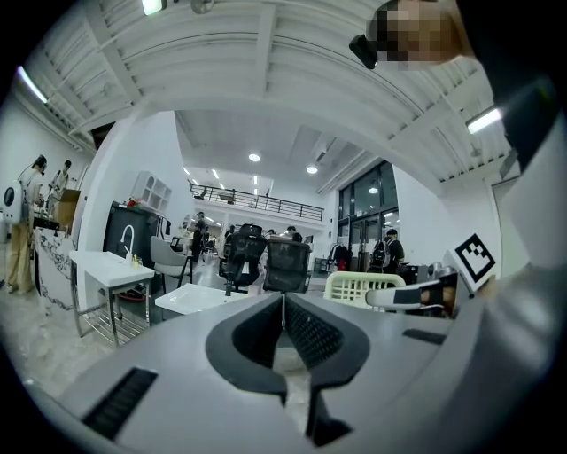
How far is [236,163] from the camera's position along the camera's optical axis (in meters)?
6.618

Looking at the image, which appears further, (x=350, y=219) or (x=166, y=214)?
(x=350, y=219)

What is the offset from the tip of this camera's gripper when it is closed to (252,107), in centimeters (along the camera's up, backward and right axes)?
(143.4, -110.4, -35.6)

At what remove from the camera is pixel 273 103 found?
114.7cm

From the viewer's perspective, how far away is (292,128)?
15.870 feet

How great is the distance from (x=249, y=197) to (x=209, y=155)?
3260mm

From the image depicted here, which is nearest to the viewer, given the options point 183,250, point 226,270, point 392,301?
point 392,301

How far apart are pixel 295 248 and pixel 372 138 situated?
1.741m

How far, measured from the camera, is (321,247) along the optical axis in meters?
7.067

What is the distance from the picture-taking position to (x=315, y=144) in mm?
5190

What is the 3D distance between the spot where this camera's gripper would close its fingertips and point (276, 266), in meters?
1.481

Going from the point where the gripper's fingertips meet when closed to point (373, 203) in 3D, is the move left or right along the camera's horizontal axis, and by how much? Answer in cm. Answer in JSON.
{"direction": "right", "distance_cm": 347.2}

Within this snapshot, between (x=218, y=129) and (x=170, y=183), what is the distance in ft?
13.310

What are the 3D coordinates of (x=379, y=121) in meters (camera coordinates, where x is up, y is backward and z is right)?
(1.398, -1.261, 1.267)

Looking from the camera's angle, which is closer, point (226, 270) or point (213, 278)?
point (226, 270)

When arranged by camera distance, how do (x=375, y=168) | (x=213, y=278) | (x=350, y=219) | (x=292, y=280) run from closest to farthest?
(x=292, y=280) → (x=213, y=278) → (x=375, y=168) → (x=350, y=219)

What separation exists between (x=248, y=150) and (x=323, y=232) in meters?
5.953

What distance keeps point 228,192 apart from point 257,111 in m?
6.362

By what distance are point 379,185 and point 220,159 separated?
766.2 cm

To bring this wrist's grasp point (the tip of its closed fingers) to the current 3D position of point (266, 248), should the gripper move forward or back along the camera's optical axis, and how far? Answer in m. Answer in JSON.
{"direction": "forward", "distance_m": 1.701}

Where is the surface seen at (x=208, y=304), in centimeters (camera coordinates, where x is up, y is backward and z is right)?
(-48.7, -71.8, -47.3)

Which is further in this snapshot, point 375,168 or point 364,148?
point 375,168

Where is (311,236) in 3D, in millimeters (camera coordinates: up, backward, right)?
(-471, -7376, 1568)

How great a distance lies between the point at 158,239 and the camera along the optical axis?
1.028 meters

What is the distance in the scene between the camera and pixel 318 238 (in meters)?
7.433

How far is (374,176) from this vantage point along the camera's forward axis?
4610 mm

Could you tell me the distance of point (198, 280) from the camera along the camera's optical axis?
227.4cm
